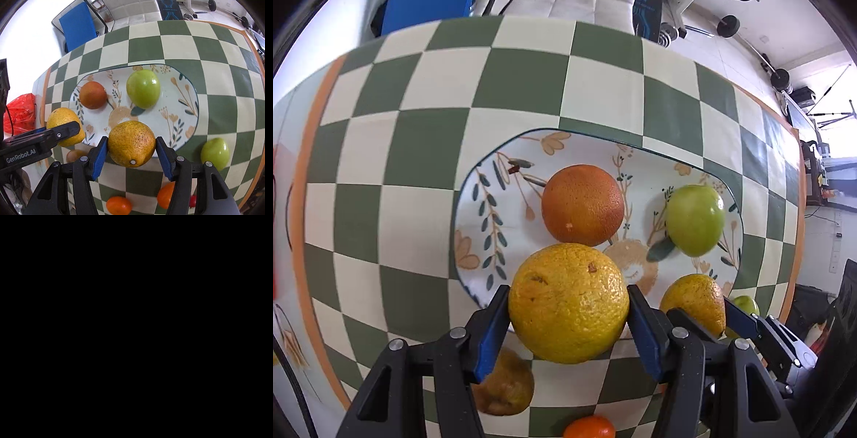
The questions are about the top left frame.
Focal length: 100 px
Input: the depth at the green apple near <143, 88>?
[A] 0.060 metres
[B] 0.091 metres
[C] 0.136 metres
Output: C
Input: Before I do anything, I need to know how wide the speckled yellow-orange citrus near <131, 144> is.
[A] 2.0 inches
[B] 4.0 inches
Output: A
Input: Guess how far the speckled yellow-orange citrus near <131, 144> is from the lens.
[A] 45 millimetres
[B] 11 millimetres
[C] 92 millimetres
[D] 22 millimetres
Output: C
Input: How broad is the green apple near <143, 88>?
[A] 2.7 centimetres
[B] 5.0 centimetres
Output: B
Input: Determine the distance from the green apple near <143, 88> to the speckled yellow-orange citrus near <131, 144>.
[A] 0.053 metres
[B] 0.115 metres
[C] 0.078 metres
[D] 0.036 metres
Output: C
